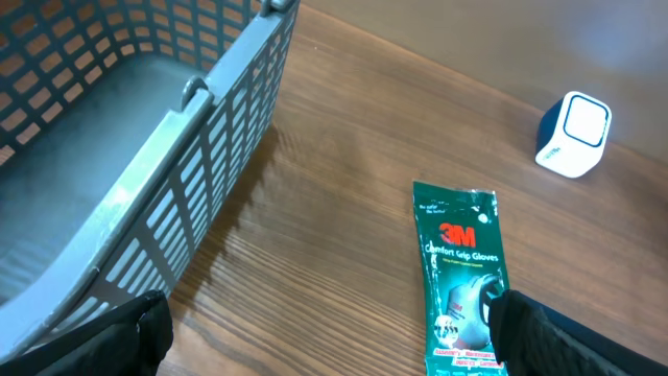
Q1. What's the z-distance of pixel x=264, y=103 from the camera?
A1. 37.0 centimetres.

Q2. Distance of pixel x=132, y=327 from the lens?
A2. 7.8 centimetres.

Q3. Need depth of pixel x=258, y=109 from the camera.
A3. 34.7 centimetres.

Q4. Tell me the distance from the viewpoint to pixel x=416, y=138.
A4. 57.8 centimetres.

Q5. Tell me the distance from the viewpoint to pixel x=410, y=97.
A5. 62.6 centimetres.

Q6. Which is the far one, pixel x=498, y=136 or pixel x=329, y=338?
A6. Pixel x=498, y=136.

